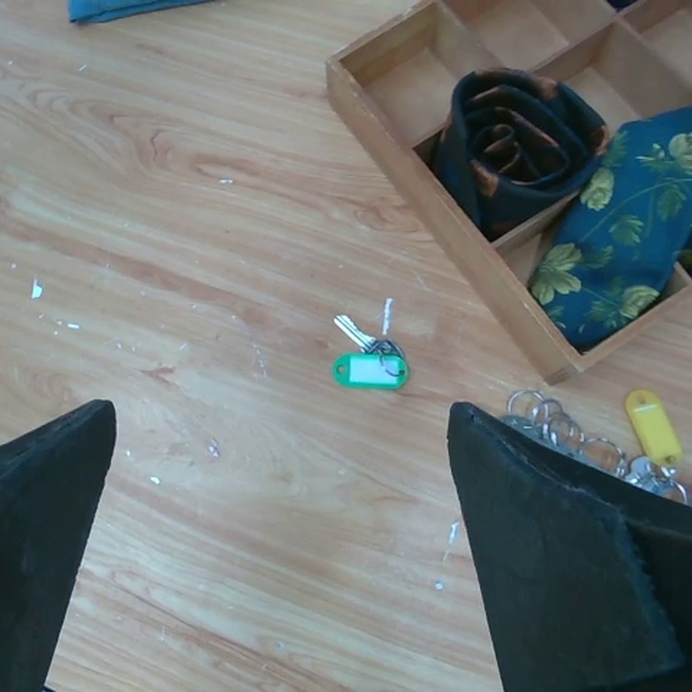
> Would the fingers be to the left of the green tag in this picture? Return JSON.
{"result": true}
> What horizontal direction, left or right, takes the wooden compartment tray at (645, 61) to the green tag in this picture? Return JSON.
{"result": "left"}
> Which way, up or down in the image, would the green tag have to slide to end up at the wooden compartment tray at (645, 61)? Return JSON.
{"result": "up"}
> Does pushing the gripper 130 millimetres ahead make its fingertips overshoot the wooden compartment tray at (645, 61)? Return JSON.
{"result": false}
